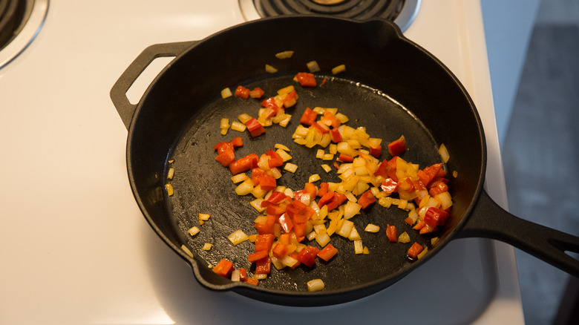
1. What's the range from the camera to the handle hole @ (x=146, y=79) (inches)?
20.8in.
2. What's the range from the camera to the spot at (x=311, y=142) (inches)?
20.5in.
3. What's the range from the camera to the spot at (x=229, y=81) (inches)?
21.7in.
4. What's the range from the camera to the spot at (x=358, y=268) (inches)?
18.2in.
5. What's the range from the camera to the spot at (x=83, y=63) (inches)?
21.1in.
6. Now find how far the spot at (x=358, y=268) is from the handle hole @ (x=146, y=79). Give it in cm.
23.5cm.
